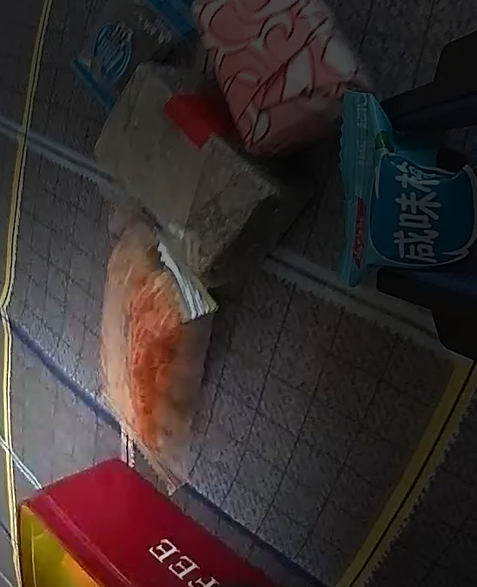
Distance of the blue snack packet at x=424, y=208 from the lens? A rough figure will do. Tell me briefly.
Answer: Approximately 9 centimeters.
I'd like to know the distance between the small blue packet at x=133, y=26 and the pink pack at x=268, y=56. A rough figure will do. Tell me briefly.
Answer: Looks like 6 centimeters.
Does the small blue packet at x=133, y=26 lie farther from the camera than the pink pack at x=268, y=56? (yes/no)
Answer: Yes
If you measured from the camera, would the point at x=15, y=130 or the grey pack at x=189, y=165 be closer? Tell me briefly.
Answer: The grey pack at x=189, y=165 is nearer the lens.
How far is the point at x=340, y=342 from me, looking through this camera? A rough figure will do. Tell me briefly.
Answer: Approximately 15 centimeters.
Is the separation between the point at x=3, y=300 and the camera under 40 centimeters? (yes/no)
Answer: Yes
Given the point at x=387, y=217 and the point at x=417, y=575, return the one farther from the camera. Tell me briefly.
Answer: The point at x=417, y=575 lies farther out.
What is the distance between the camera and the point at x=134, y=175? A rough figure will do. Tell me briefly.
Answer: 15 centimeters, roughly.
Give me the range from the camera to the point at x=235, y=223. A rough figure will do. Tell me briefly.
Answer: 13 centimeters from the camera.
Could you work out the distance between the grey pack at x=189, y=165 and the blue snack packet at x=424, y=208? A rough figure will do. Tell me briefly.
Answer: Estimated: 7 centimeters.
